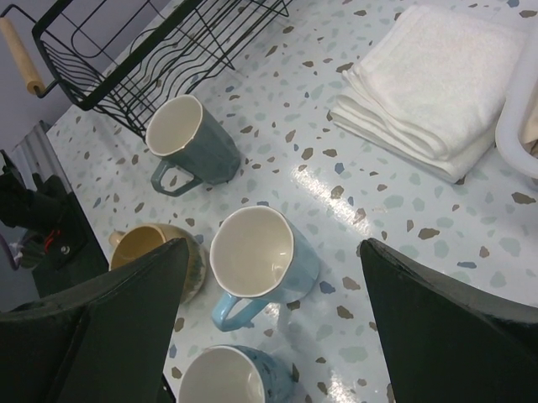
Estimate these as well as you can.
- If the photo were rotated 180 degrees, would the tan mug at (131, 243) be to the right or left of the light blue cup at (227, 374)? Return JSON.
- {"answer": "right"}
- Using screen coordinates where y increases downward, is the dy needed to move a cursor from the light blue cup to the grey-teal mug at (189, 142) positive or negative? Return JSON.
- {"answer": "negative"}
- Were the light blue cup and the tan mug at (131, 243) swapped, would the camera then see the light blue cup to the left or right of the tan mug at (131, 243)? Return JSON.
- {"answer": "left"}
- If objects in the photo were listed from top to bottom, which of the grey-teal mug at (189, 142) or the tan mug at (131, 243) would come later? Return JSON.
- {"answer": "the tan mug"}
